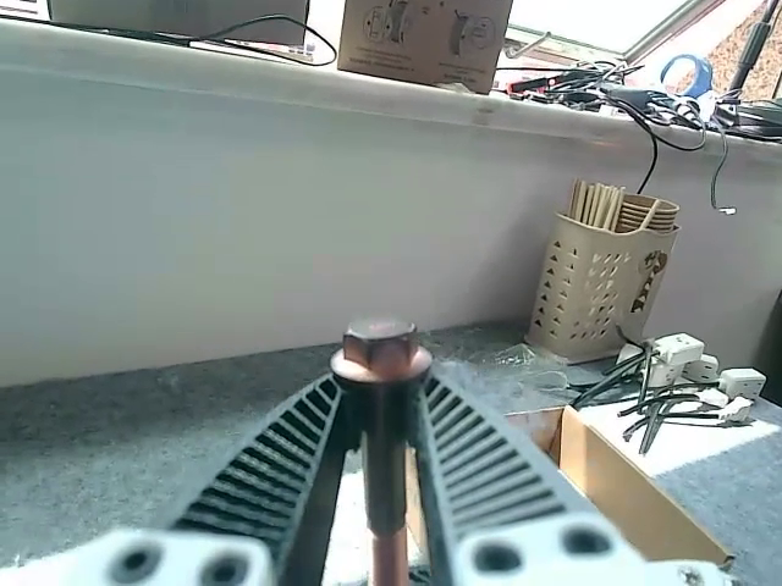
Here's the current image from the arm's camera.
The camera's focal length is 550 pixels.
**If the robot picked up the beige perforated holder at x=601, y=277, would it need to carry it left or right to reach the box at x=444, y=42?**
left

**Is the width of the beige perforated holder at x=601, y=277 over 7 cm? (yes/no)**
yes

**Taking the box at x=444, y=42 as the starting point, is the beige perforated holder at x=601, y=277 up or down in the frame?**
down

